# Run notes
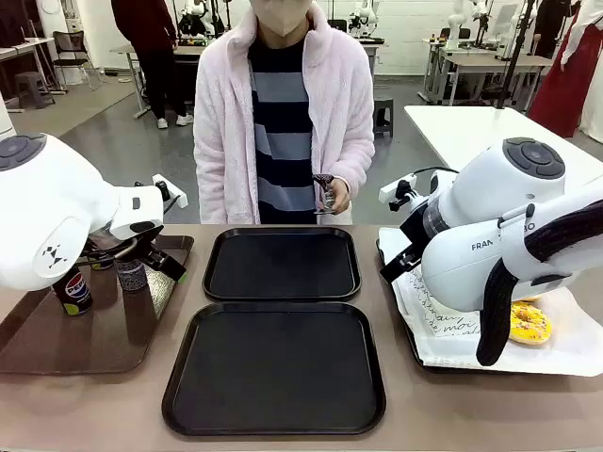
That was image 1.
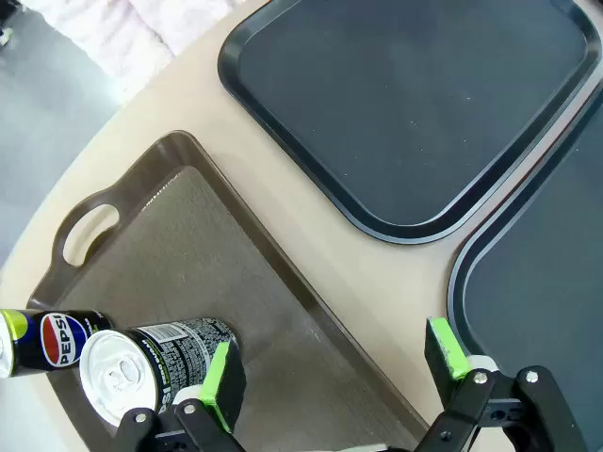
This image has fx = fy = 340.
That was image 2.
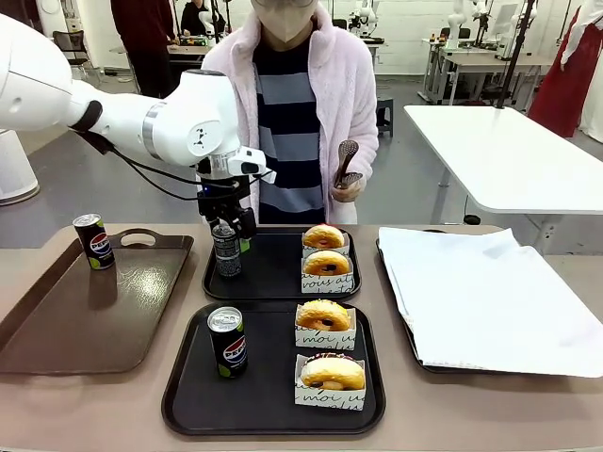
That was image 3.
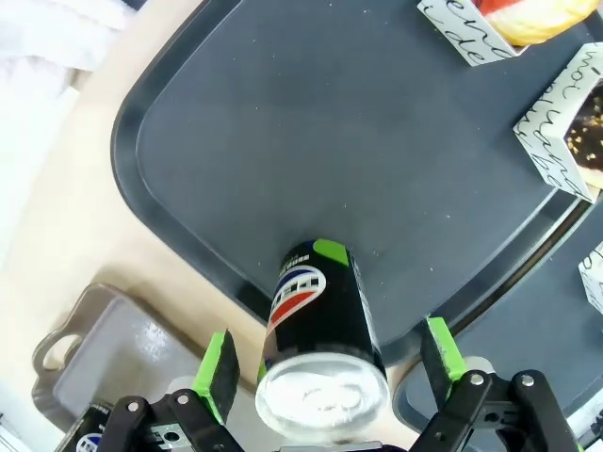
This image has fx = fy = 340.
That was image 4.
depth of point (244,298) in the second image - 25.2 centimetres
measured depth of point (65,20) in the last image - 16.9 centimetres
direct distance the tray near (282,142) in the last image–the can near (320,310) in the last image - 11.1 centimetres
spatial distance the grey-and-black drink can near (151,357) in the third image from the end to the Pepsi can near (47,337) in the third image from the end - 12.9 centimetres
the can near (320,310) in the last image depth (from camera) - 12.5 centimetres
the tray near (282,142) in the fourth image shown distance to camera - 19.7 centimetres
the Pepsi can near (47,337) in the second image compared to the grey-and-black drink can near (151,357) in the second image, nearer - The grey-and-black drink can
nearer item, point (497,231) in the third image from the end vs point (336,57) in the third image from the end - Point (497,231) in the third image from the end
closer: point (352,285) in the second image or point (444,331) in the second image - Point (444,331) in the second image
